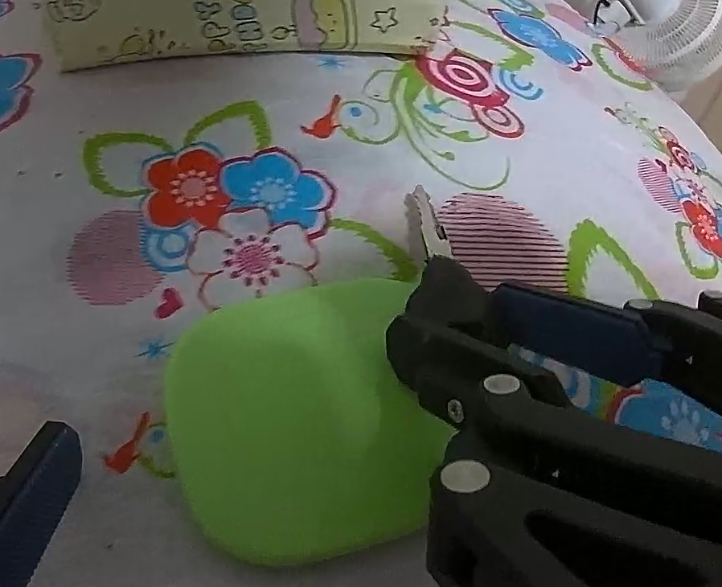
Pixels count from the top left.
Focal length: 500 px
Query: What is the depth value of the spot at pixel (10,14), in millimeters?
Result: 220
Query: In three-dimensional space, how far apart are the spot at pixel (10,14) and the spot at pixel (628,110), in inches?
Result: 16.3
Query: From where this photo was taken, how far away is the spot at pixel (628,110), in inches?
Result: 11.2
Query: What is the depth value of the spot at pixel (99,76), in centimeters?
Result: 19.1
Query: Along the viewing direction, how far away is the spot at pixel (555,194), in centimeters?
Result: 20.8
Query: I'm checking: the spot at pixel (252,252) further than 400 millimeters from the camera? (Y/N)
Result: N
